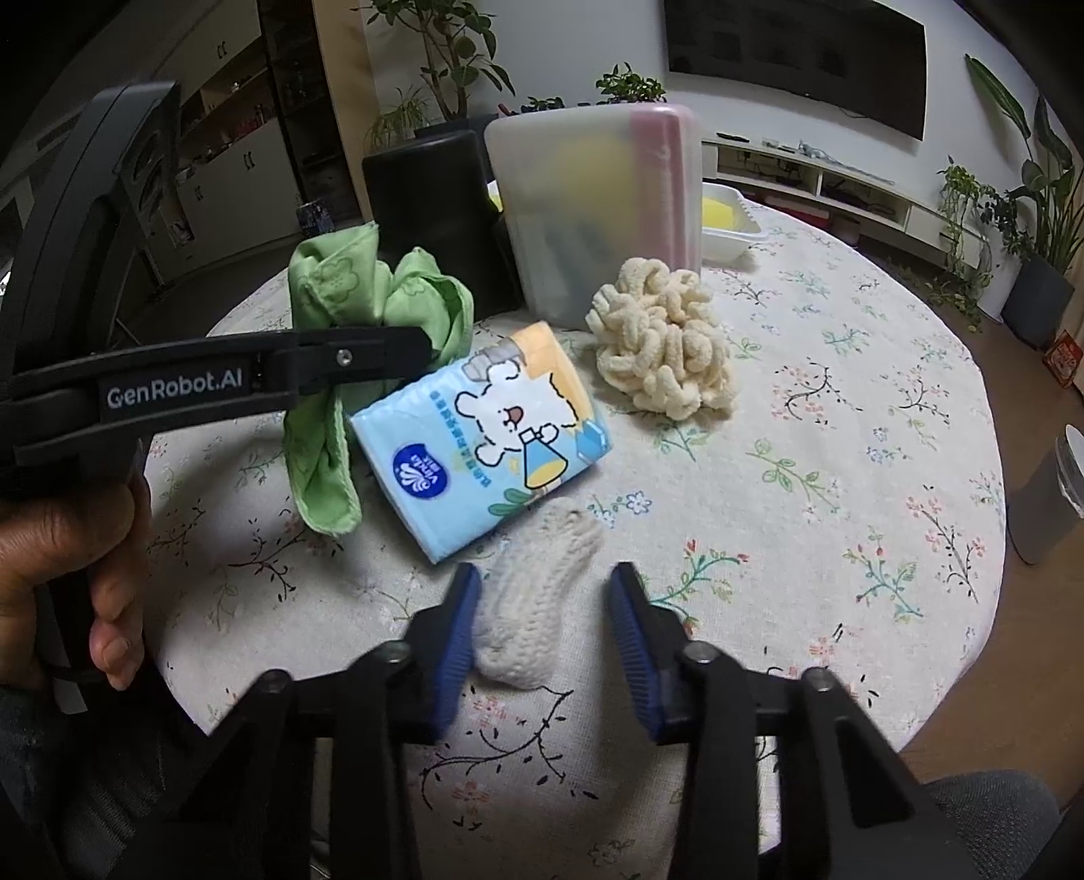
If the floral cloth at [833, 524] were shoved to the left across the picture, would it head toward the edge or the middle? Answer in JSON. Answer: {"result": "the middle"}
Suppose the image is rotated so its left edge becomes the top edge. Would the cream loopy yarn scrubber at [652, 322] be below or above the blue tissue pack? Answer in JSON. Answer: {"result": "below"}
Seen from the camera, is the motion left or right when the hand shifts sideways from where the blue tissue pack is to where the cream loopy yarn scrubber is? Answer in JSON. Answer: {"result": "right"}
If the camera turned toward the green cloth at [340, 286] and badly overshot, from which edge of the view would the green cloth at [340, 286] leave, right or left? Answer in JSON. Answer: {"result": "right"}
